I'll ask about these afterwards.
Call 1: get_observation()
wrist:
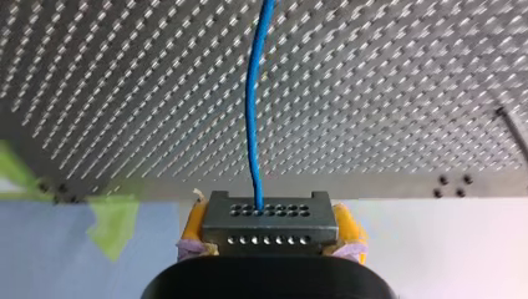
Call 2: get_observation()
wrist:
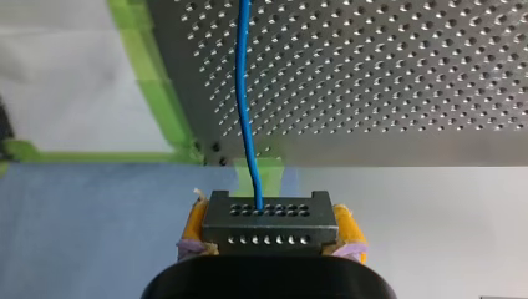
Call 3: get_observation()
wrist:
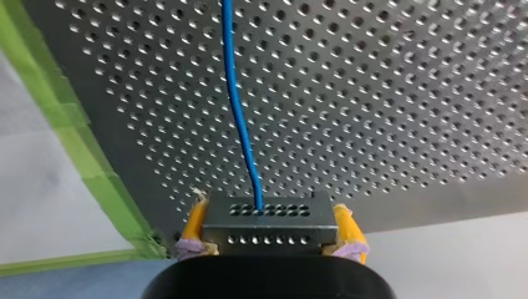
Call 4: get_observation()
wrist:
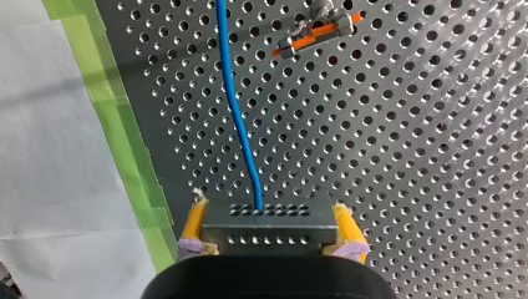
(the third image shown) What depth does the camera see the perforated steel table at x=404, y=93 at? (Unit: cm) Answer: Roughly 34.3 centimeters from the viewpoint.
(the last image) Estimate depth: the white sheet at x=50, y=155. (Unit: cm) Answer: Approximately 42.7 centimeters.
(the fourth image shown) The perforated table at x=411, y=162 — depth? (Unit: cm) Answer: That's 35.5 centimeters.
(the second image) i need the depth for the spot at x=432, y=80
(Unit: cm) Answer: 38.5 centimeters from the camera.
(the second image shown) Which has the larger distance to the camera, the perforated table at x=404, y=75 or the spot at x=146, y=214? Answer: The farther one is the spot at x=146, y=214.
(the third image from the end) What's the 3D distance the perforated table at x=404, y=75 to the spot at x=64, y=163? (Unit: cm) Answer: Approximately 55.9 centimeters.
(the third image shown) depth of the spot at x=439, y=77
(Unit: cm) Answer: About 33.2 centimeters from the camera.
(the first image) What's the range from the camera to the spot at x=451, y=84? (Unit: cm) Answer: Roughly 36.0 centimeters from the viewpoint.
